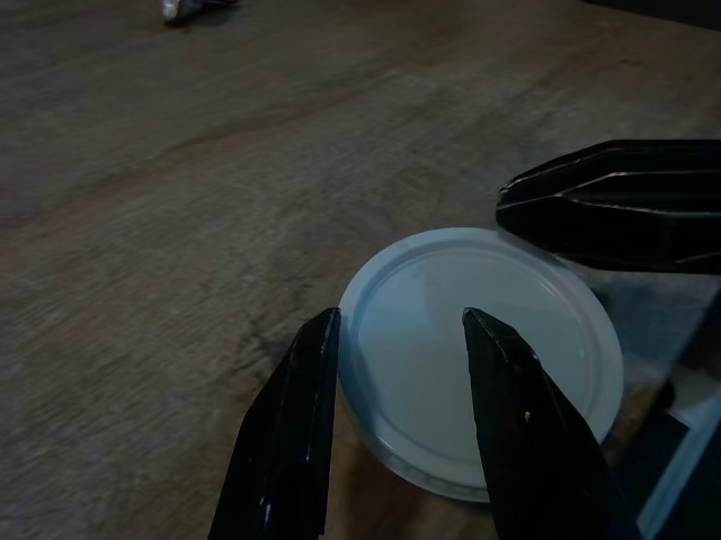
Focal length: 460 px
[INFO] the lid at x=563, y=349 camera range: 11.3 cm
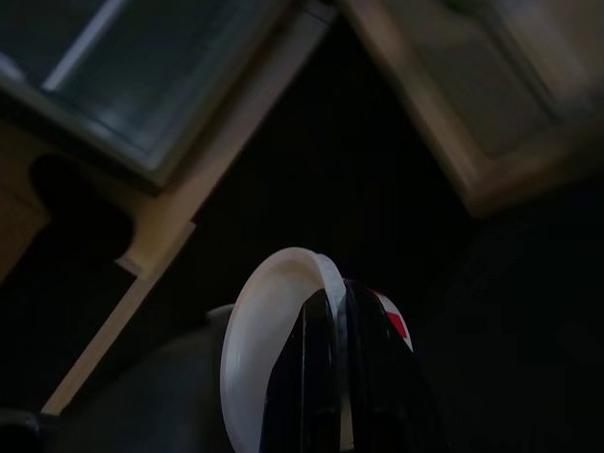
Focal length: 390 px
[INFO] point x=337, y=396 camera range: 7.0 cm
